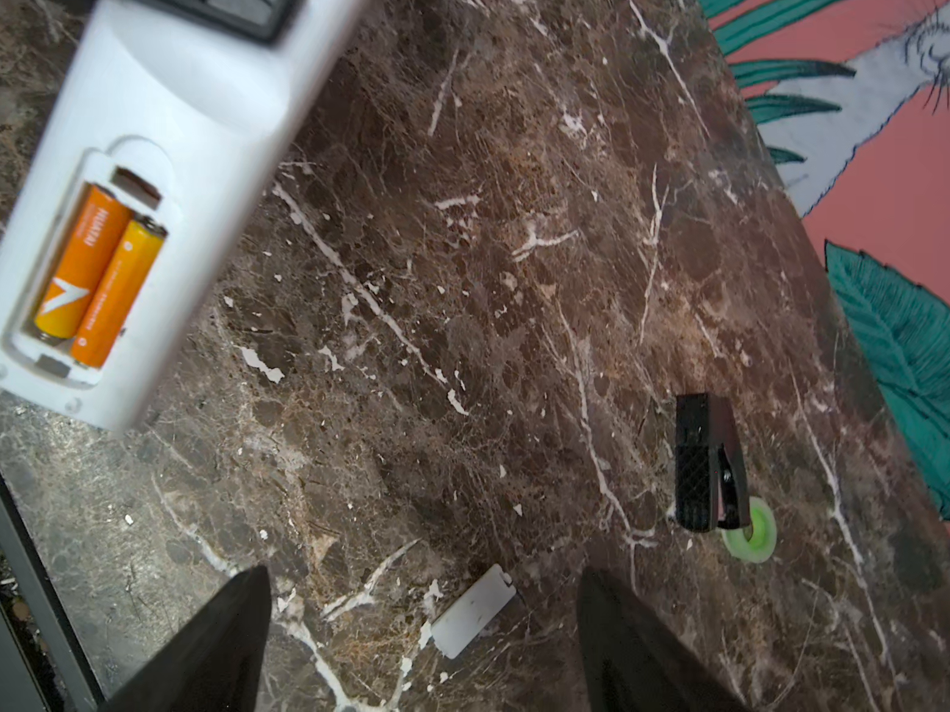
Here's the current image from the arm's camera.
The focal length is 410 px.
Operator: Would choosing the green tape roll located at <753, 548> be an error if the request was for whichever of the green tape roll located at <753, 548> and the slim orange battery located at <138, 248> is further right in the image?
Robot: no
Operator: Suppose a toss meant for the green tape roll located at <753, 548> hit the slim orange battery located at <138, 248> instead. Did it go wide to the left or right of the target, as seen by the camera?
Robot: left
